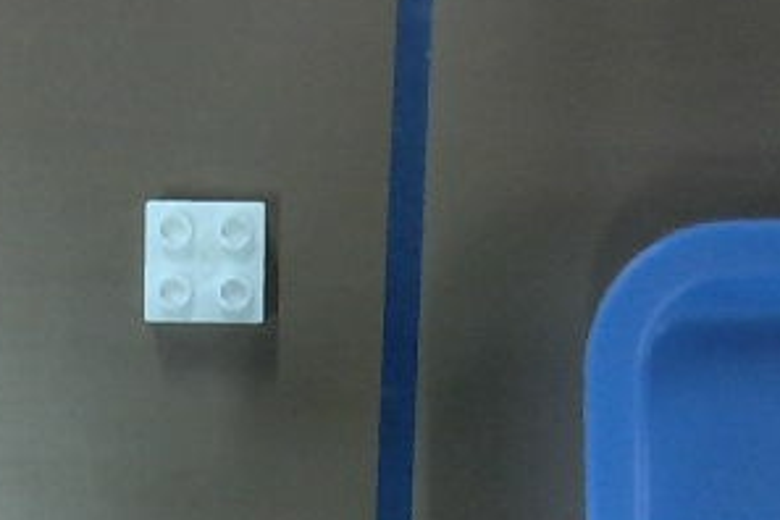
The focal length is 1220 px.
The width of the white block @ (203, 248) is 32 mm.
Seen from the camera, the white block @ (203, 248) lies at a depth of 326 mm.
